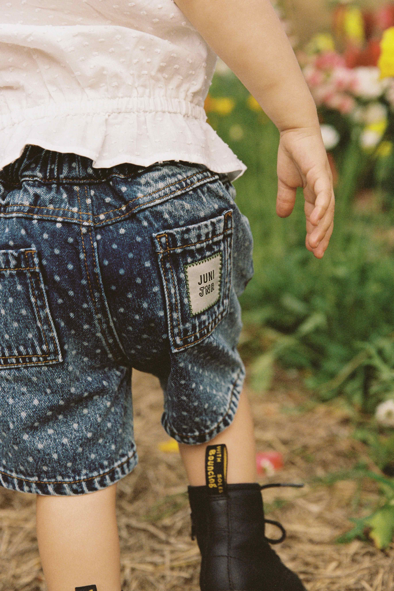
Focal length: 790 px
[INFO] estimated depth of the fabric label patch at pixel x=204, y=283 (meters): 0.569
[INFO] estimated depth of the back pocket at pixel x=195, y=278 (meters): 0.561
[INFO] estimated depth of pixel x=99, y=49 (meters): 0.539
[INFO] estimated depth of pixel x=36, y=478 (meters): 0.578
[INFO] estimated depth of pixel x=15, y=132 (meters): 0.548
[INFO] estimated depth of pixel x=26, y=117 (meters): 0.550
